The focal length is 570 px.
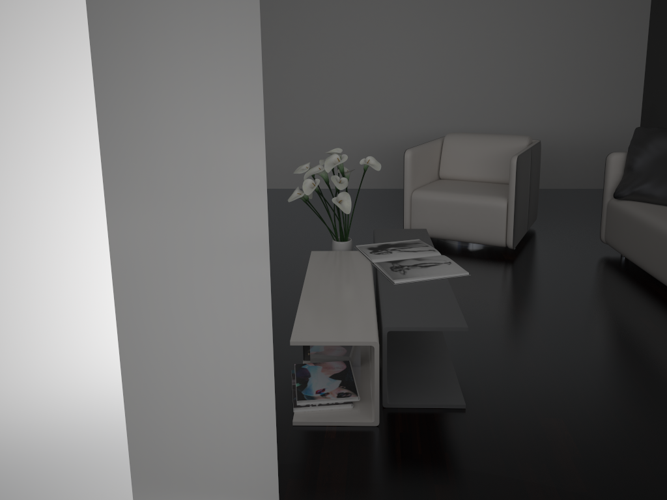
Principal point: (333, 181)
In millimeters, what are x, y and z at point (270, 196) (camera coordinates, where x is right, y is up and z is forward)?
(-610, -153, 5563)

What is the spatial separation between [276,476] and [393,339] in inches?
96.4

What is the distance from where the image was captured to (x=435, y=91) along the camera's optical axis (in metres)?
5.63

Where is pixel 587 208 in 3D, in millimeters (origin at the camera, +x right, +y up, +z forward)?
(2172, -235, 4911)

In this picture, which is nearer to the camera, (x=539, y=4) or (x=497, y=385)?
(x=497, y=385)

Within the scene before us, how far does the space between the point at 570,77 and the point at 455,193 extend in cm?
249

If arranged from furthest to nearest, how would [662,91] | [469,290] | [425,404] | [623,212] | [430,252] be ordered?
1. [662,91]
2. [623,212]
3. [469,290]
4. [430,252]
5. [425,404]

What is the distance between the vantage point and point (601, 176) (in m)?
5.67

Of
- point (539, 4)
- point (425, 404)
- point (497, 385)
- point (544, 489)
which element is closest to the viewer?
point (544, 489)

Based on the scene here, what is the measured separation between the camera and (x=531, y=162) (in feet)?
13.1

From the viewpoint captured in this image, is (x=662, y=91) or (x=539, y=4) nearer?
(x=539, y=4)

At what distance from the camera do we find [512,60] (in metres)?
5.52

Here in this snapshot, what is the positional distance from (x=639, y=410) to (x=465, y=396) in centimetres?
60

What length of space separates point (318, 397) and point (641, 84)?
15.9 ft

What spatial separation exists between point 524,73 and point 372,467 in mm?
4568

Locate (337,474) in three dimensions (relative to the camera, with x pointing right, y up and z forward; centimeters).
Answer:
(1, -89, 174)

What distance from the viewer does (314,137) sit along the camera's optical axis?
5.81 m

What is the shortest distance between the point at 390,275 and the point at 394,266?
0.35ft

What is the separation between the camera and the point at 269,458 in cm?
19

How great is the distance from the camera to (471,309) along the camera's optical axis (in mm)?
2906

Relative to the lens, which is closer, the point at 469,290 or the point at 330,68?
the point at 469,290

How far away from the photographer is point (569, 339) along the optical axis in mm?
2572

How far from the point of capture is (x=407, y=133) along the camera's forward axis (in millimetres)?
5734
